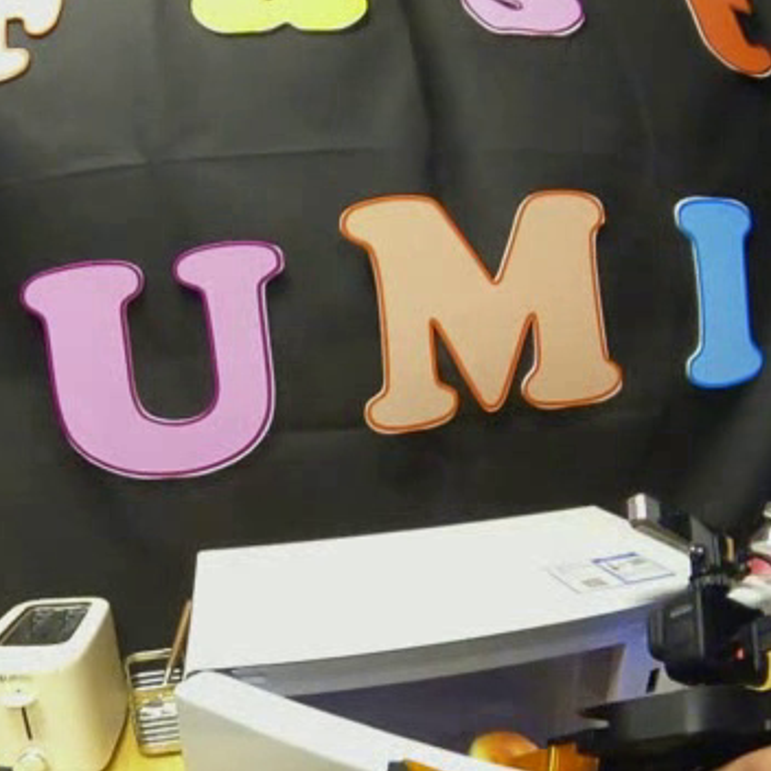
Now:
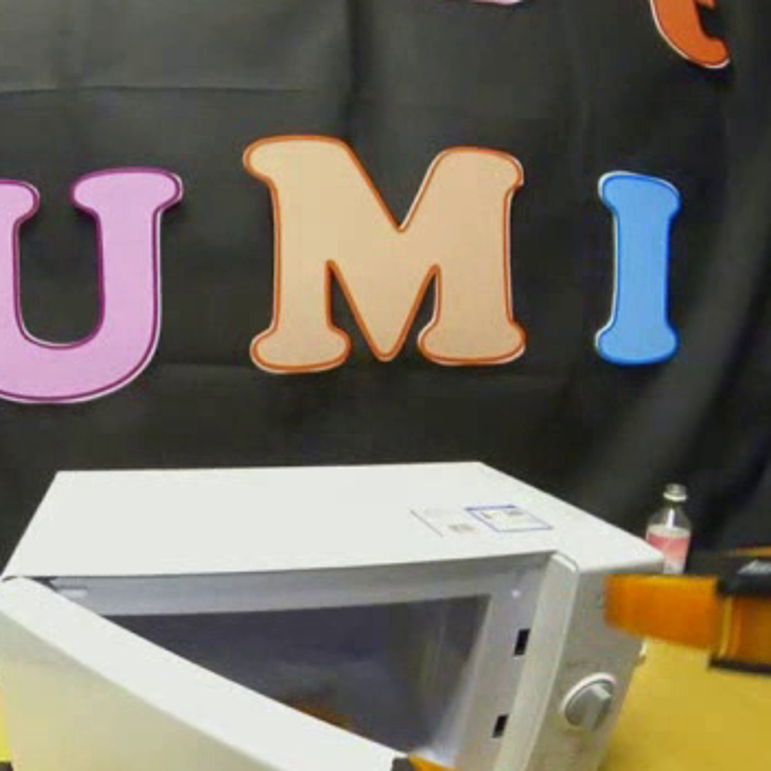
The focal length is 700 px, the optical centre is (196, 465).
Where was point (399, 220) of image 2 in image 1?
[493, 271]
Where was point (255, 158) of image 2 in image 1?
[350, 223]
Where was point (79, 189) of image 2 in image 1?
[182, 266]
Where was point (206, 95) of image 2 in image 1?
[293, 159]
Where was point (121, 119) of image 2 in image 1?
[214, 190]
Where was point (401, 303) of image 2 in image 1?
[503, 354]
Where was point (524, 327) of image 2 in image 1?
[619, 364]
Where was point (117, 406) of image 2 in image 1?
[237, 476]
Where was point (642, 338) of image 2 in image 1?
[730, 360]
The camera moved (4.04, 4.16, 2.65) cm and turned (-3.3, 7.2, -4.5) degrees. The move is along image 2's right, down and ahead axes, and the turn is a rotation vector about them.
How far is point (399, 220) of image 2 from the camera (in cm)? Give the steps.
Same point in image 1: (493, 271)
Lens distortion: too large to triangulate
Depth by eye: about 73.6 cm
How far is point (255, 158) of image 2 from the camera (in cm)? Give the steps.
Same point in image 1: (350, 223)
Lens distortion: too large to triangulate
Depth by eye: about 71.6 cm
